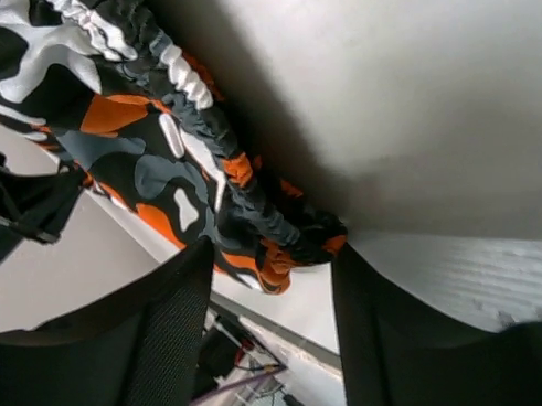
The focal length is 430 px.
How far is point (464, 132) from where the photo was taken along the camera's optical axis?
7.1cm

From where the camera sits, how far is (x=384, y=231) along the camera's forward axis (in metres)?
0.12

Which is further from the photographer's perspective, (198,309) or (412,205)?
(198,309)

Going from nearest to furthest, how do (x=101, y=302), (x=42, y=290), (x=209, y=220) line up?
(x=101, y=302)
(x=209, y=220)
(x=42, y=290)

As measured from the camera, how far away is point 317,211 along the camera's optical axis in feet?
0.43

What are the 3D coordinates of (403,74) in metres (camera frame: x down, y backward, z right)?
(-0.022, -0.071, 0.022)

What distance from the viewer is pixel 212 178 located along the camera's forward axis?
14.5cm

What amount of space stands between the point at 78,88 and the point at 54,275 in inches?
29.08

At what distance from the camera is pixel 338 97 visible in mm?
87

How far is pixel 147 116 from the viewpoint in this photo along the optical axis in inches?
6.17

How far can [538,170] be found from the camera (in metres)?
0.07

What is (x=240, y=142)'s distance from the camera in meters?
0.13

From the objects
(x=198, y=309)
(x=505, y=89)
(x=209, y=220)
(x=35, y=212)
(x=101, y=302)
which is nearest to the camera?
(x=505, y=89)

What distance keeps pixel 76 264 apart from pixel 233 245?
75.4 cm

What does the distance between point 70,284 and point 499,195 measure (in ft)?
2.78

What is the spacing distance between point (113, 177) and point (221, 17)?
122 millimetres

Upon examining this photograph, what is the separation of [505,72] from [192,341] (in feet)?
0.32

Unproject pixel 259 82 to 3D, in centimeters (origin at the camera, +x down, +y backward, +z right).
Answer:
(-3.0, -10.5, -0.3)

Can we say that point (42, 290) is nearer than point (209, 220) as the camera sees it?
No

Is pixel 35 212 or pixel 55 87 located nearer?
pixel 55 87

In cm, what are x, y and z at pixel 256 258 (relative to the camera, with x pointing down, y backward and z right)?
(1.8, -14.2, -0.4)

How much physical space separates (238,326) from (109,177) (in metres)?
0.39

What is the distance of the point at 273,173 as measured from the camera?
0.13 m
